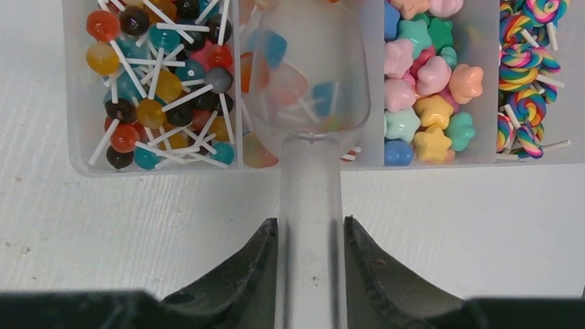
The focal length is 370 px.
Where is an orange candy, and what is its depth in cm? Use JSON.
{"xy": [103, 23], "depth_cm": 17.0}
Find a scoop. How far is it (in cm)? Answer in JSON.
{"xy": [308, 105], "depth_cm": 15.7}
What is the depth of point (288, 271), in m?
0.129
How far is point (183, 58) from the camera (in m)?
0.197
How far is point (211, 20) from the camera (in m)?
0.194
